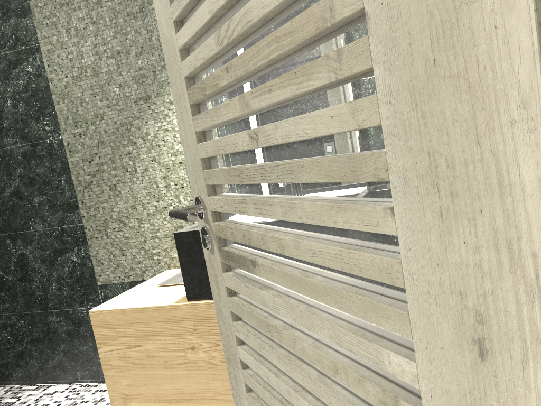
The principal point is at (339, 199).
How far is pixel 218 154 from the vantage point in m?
1.02

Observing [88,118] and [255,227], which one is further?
[88,118]

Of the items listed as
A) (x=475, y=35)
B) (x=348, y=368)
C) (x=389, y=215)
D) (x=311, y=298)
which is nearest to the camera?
(x=475, y=35)

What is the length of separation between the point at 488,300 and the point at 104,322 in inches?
87.0

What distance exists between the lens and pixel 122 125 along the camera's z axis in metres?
2.73

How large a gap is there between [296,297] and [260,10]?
1.66 feet

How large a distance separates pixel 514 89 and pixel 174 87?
1020 millimetres

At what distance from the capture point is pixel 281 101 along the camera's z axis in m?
0.73

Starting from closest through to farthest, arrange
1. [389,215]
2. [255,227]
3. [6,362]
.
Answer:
[389,215] → [255,227] → [6,362]

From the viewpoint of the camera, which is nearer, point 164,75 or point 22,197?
point 164,75

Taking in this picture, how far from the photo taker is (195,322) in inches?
81.8

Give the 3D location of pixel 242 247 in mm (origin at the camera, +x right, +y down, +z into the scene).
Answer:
(-225, 112, 1071)

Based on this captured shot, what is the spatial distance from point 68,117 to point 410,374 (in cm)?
292

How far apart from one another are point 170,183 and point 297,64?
222 centimetres

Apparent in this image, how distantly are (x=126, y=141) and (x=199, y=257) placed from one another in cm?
112

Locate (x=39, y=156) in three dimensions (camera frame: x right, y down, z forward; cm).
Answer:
(-189, -27, 291)

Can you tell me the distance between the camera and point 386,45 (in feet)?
1.62

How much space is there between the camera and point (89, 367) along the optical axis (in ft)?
10.1

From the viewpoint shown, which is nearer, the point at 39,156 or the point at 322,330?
the point at 322,330

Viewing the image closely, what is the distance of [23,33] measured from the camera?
9.15 ft

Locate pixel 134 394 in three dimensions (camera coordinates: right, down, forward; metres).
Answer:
(-0.99, 0.94, 2.22)

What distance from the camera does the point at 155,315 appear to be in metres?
2.12

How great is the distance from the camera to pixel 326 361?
0.77 metres
